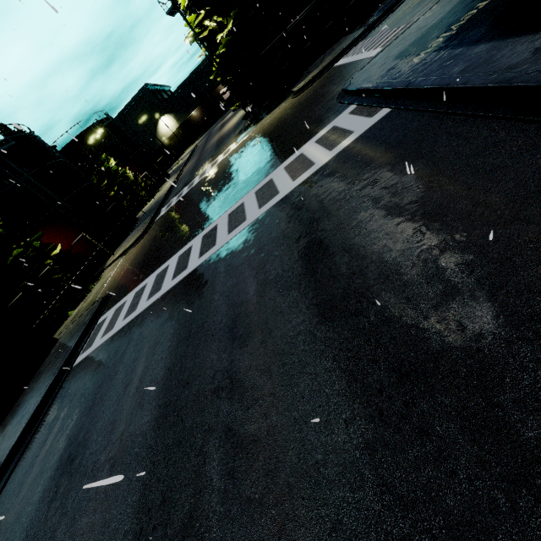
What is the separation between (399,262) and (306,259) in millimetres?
1896

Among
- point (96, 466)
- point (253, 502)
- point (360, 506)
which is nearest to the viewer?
point (360, 506)

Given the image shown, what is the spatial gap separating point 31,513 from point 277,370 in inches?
265

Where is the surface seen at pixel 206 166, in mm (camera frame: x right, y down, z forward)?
(-5913, -9673, 25062)

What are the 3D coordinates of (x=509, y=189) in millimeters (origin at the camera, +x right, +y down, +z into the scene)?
(3090, -1045, 3500)

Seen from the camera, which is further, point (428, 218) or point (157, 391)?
point (157, 391)

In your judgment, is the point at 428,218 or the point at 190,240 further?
the point at 190,240

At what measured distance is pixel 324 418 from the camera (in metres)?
3.13

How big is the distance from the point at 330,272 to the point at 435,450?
2822mm

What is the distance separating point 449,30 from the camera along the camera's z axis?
7.57 meters

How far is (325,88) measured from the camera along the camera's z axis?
14.2 metres

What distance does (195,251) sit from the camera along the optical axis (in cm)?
1040

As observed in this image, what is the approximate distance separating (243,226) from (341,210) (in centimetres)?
390

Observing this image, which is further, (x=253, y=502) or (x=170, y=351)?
(x=170, y=351)

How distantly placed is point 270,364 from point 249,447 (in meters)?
1.12

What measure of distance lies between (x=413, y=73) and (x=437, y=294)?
7138 millimetres

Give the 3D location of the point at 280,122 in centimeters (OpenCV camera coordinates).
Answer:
(57, -870, 1595)

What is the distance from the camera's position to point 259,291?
5.75 meters

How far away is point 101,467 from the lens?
530 centimetres

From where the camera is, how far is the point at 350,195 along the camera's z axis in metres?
5.86

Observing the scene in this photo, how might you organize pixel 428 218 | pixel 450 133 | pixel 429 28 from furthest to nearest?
pixel 429 28
pixel 450 133
pixel 428 218

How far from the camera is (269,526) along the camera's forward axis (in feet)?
9.13

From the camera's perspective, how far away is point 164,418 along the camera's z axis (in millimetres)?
5020
